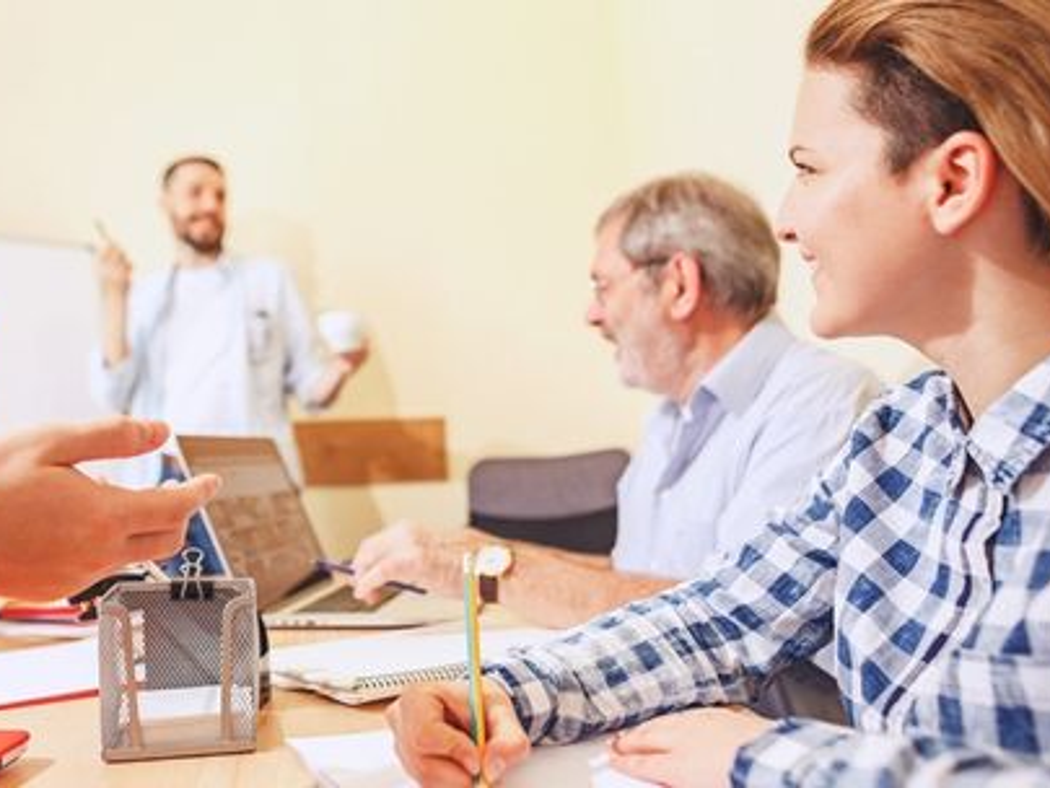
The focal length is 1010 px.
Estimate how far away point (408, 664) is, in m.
0.955
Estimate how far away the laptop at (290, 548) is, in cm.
134.7
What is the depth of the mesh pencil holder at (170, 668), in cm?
72.8
